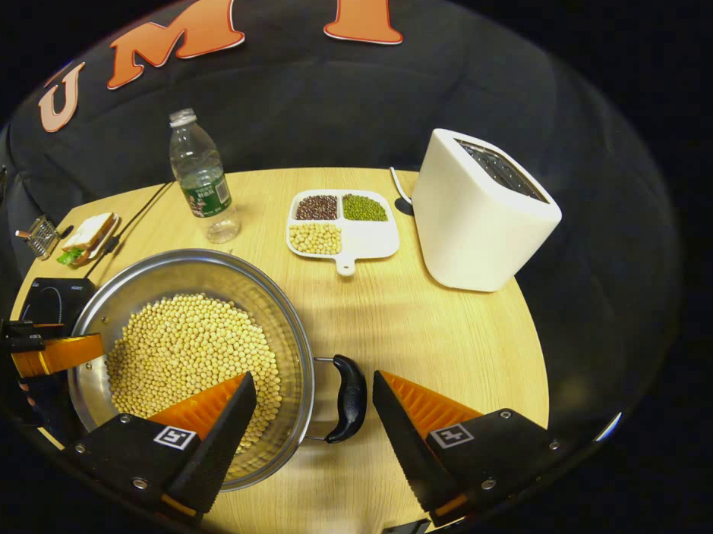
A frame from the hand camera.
Q1. Compute the depth of the white toaster seen at column 478, row 215 in camera coordinates. Give it in cm. Format: JSON
A1. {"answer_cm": 21.3}

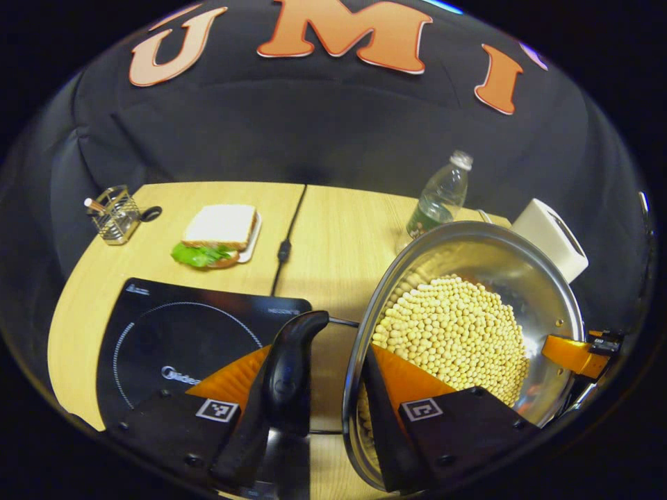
Q2. Compute the depth of the plate seen at column 248, row 251 in camera coordinates. Give it in cm. Format: JSON
A2. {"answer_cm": 29.5}

